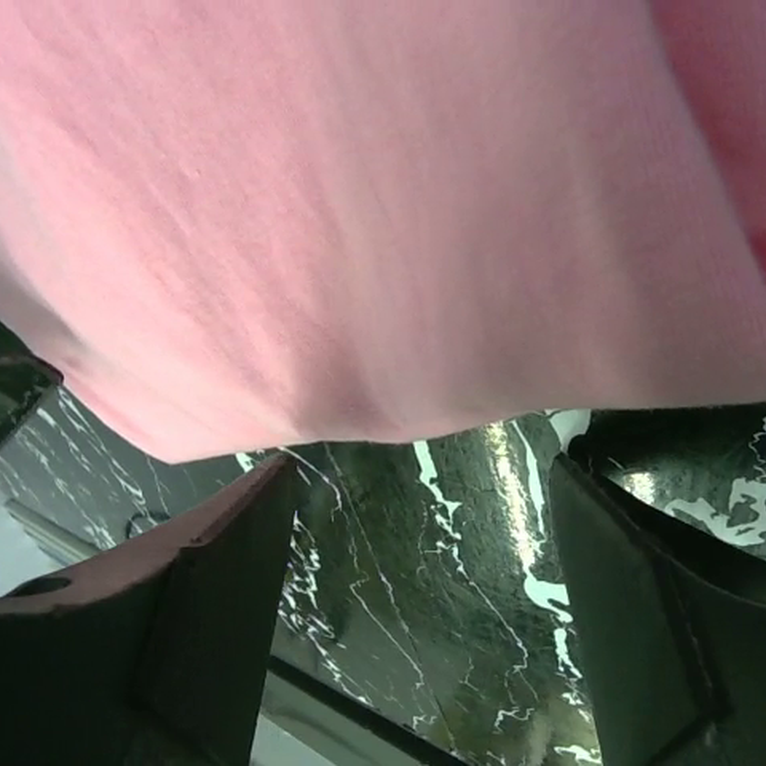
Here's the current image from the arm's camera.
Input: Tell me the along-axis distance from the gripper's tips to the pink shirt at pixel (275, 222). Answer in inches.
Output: Looks like 0.8 inches.
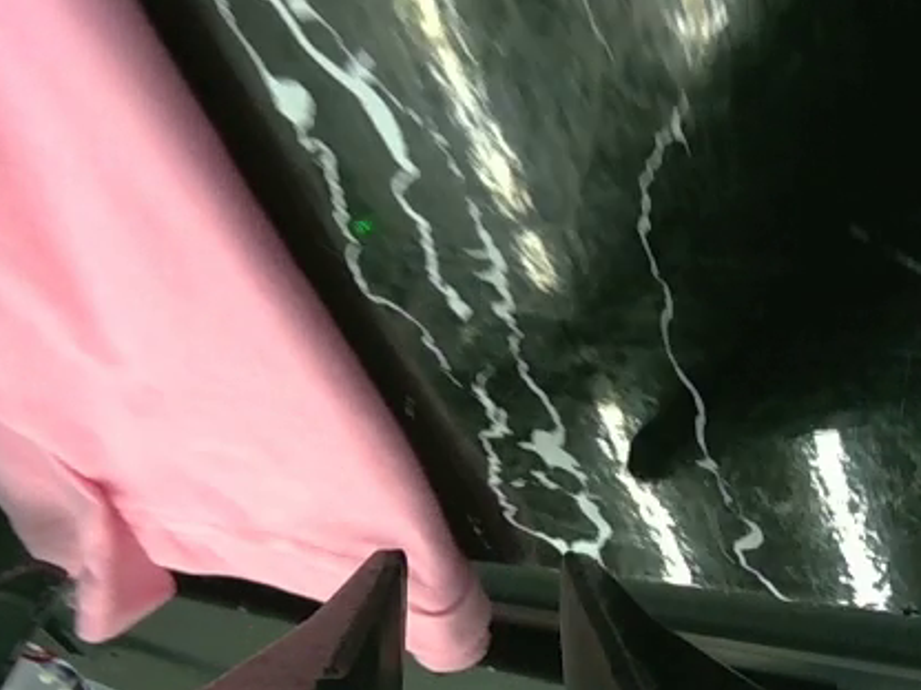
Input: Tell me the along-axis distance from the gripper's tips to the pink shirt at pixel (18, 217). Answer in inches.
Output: Looks like 2.6 inches.
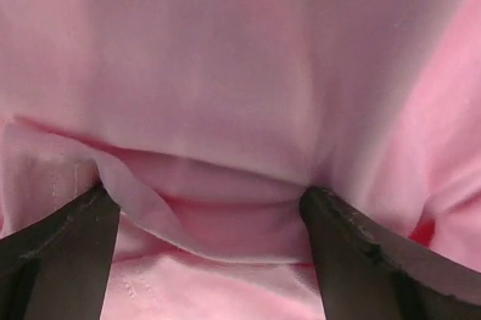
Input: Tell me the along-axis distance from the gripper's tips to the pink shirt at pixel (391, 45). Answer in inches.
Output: Looks like 0.5 inches.
